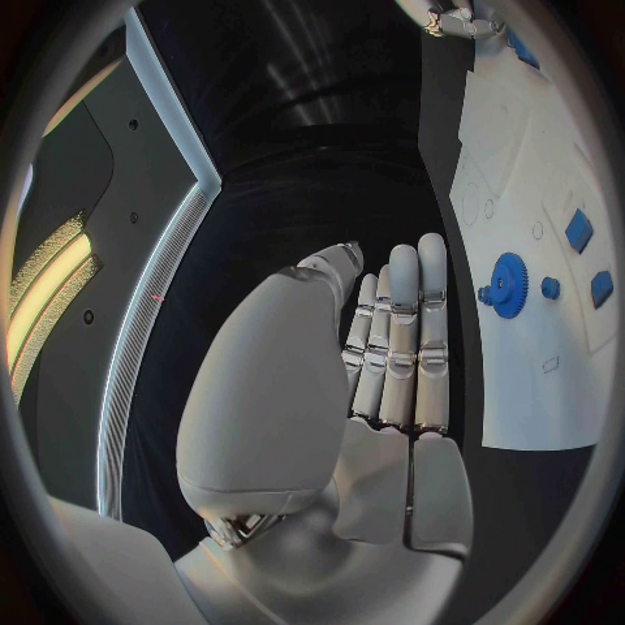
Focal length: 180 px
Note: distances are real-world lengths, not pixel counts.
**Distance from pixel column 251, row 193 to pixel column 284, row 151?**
The distance of pixel column 284, row 151 from pixel column 251, row 193 is about 34.1 cm.

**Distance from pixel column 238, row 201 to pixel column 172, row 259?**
The distance of pixel column 172, row 259 from pixel column 238, row 201 is about 59.3 cm.

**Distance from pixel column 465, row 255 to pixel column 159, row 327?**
The distance of pixel column 159, row 327 from pixel column 465, row 255 is about 151.0 cm.

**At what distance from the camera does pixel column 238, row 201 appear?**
The distance between the lens and pixel column 238, row 201 is 107.8 cm.

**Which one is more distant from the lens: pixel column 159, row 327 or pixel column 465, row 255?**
Comparing how far pixel column 159, row 327 and pixel column 465, row 255 are from the camera, the farther is pixel column 159, row 327.

